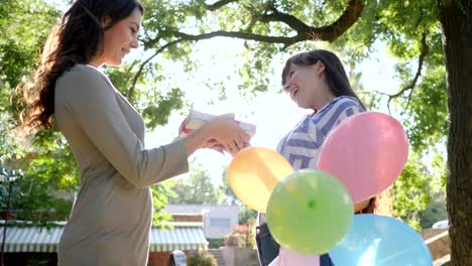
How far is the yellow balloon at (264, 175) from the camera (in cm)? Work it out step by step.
Opposite edges: (274, 150), (239, 200)
True size ≈ 18.9 cm
Size in pixels = √((274 − 239)² + (200 − 150)²) = 61 px
Focal length ≈ 570 px
Distance = focal length × true size ÷ size in pixels = 570 × 18.9 ÷ 61 = 176.6 cm
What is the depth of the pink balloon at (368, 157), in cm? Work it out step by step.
Opposite edges: (397, 119), (339, 180)
True size ≈ 24.1 cm
Size in pixels = √((397 − 339)² + (180 − 119)²) = 84 px
Distance = focal length × true size ÷ size in pixels = 570 × 24.1 ÷ 84 = 163.5 cm
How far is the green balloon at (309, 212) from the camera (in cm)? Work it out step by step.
Opposite edges: (266, 211), (354, 211)
True size ≈ 21.7 cm
Size in pixels = 354 − 266 = 88 px
Distance = focal length × true size ÷ size in pixels = 570 × 21.7 ÷ 88 = 140.6 cm
